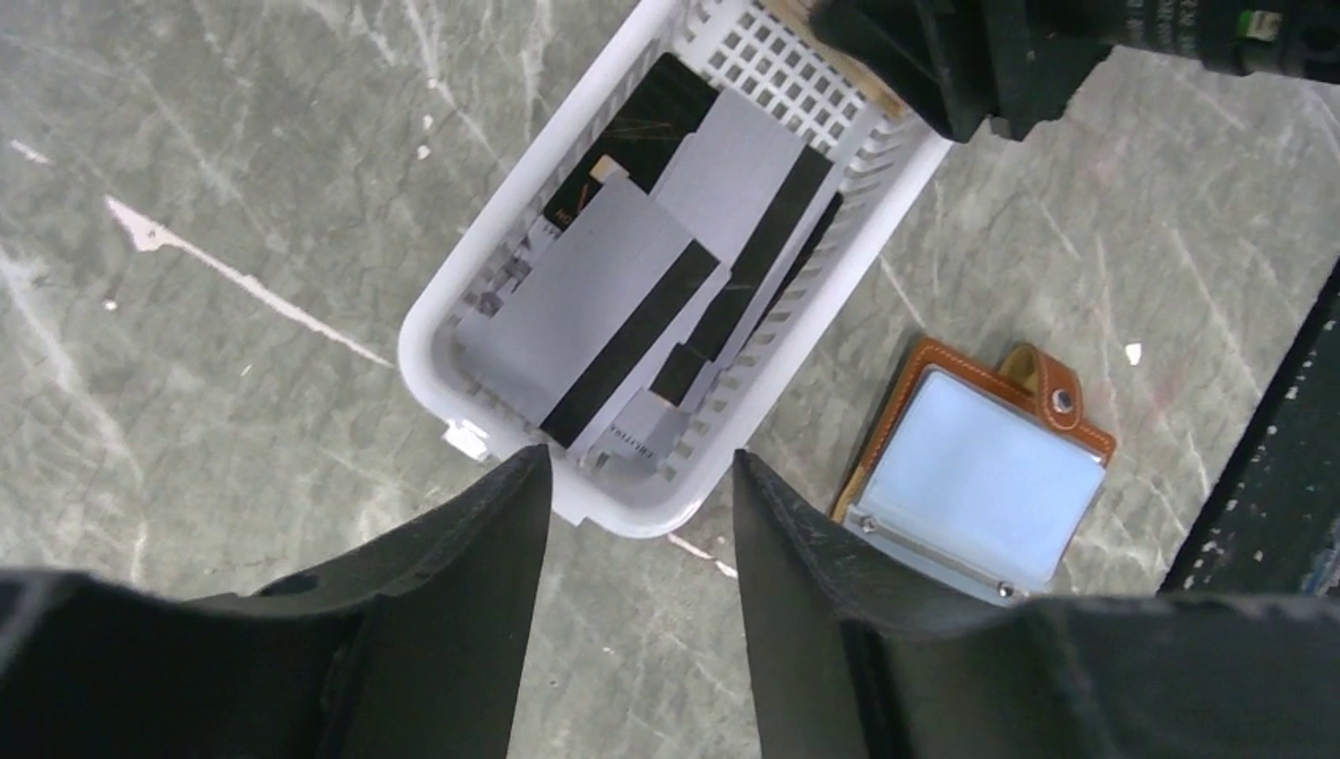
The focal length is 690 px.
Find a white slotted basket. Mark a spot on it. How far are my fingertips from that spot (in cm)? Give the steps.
Where the fingertips would meet: pixel (640, 464), depth ≈ 14.9 cm
White slotted basket: pixel (737, 46), depth ≈ 25.6 cm
Ahead = object depth − fingertip depth = 25.6 − 14.9 = 10.7 cm
Right of the fingertips ≈ 3.2 cm
Down from the fingertips ≈ -14.4 cm
Straight-line distance = √(ahead² + right² + down²) = √(10.7² + 3.2² + (-14.4)²) = 18.2 cm
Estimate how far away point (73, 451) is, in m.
0.217
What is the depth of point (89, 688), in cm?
3.6
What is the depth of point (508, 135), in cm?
24.1
